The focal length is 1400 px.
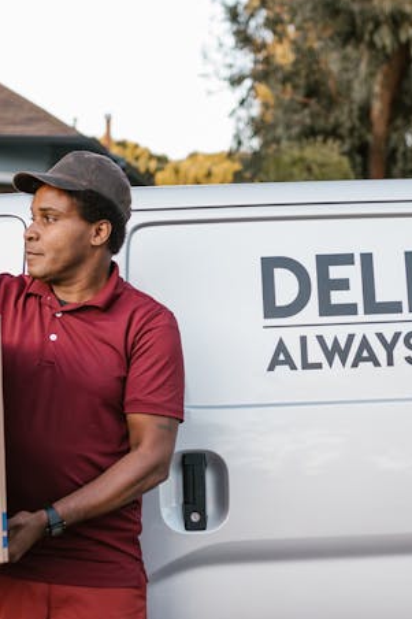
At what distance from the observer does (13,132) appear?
79.6 feet

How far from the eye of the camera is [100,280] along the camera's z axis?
340 cm

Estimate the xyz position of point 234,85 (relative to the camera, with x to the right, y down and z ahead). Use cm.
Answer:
(70, -539, 3430)

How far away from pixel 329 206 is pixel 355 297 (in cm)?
27

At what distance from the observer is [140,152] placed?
5558cm

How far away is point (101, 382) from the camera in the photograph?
328cm

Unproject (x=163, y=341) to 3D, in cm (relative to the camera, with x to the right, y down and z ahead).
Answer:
(-10, 8, 328)

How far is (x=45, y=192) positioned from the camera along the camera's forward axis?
3.38 meters

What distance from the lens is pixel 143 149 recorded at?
5609 centimetres

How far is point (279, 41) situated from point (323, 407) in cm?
3009

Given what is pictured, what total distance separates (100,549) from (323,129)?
97.0 ft

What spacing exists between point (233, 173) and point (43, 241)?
124ft

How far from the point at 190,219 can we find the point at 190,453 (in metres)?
0.63

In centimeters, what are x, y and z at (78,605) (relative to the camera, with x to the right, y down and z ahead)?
(-30, 70, 328)

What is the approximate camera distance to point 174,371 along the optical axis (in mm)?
3269

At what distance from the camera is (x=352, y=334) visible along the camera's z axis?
11.8 feet

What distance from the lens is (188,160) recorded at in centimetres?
5291

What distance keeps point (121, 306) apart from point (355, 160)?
29967mm
